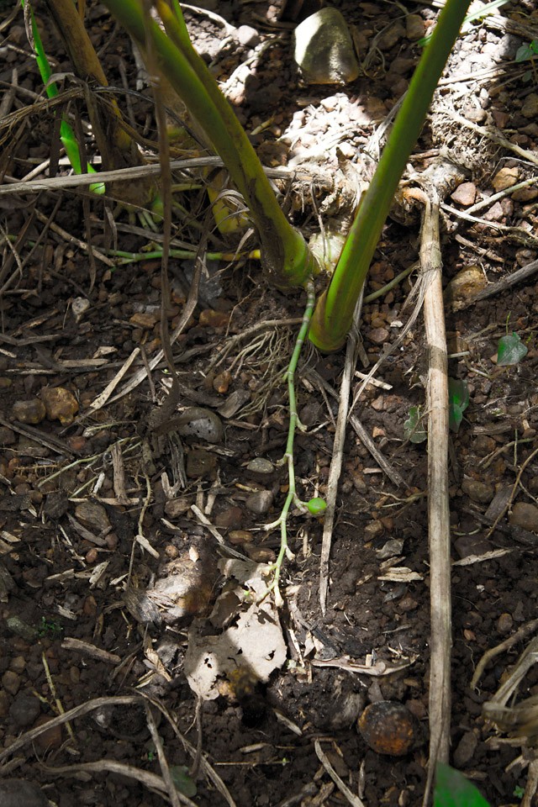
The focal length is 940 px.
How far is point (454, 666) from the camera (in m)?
0.496
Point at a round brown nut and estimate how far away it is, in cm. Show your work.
Location: (389, 728)
Edges: (361, 714), (420, 743)
Span in pixels = √((420 - 361)² + (743 - 714)²) = 66 px
True span ≈ 3.4 cm
Distance from the camera = focal length × true span / span in pixels = 940 × 3.4 / 66 = 48.4 cm
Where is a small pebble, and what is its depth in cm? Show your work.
Location: (325, 49)
Edges: (315, 12), (334, 83)
Span in pixels = √((334 - 315)² + (83 - 12)²) = 73 px
True span ≈ 5.1 cm
Distance from the camera = focal length × true span / span in pixels = 940 × 5.1 / 73 = 65.7 cm
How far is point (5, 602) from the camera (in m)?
0.537
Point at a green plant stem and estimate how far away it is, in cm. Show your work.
Location: (290, 441)
Edges: (277, 605), (310, 280)
Span in pixels = √((310 - 277)² + (605 - 280)²) = 327 px
True span ≈ 19.6 cm
Distance from the camera = focal length × true span / span in pixels = 940 × 19.6 / 327 = 56.3 cm
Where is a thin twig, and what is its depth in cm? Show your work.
Location: (337, 456)
Edges: (322, 612), (362, 289)
Span in pixels = √((362 - 322)² + (612 - 289)²) = 325 px
True span ≈ 19.2 cm
Distance from the camera = focal length × true span / span in pixels = 940 × 19.2 / 325 = 55.5 cm
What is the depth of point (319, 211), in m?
0.589
